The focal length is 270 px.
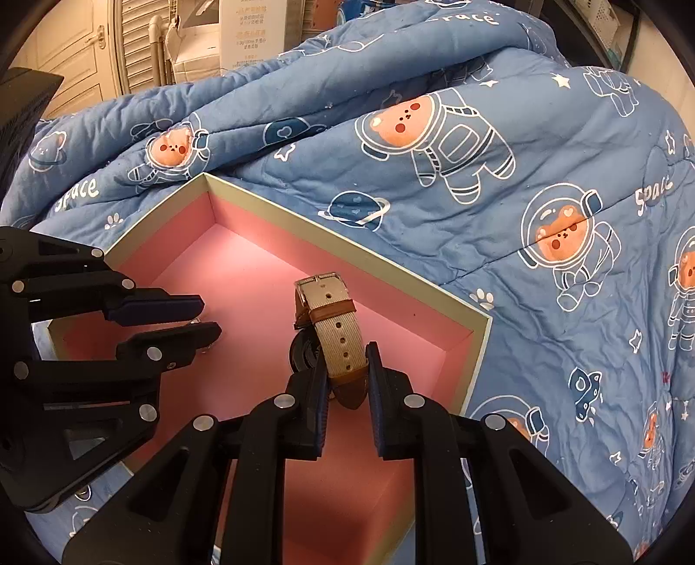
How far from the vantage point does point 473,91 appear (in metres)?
0.131

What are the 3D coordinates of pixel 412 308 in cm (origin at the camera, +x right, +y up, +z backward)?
(3.7, -1.6, -14.4)

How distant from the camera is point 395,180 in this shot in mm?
183

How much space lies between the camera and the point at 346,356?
99 mm

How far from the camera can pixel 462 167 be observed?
160mm

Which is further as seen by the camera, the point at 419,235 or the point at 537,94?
the point at 419,235

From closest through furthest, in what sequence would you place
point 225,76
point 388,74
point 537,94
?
point 537,94, point 388,74, point 225,76

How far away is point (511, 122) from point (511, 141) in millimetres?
14

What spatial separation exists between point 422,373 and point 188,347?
5.09 inches

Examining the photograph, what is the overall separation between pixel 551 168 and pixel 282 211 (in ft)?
0.601

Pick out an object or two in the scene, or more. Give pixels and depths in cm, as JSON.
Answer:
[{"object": "wristwatch", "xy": [335, 326], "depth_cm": 9.9}]

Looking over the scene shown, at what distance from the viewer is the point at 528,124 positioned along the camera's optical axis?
12.0 centimetres

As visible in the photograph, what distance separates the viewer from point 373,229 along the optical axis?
8.18 inches

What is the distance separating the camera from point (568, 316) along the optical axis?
16.2 cm

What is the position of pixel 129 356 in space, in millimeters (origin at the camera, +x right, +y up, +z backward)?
(-86, -30, -77)

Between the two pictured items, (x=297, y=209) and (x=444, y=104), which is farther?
(x=297, y=209)

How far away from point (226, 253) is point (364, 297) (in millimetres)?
102

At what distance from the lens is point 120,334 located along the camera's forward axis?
0.126m
